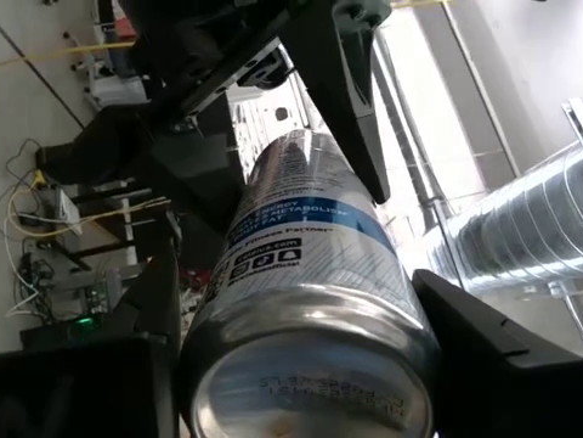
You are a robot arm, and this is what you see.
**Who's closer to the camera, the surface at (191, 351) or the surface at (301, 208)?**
the surface at (191, 351)

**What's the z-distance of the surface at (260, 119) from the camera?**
around 388.5 centimetres

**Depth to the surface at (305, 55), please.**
around 15.4 centimetres

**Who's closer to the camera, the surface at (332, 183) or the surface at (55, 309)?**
the surface at (332, 183)

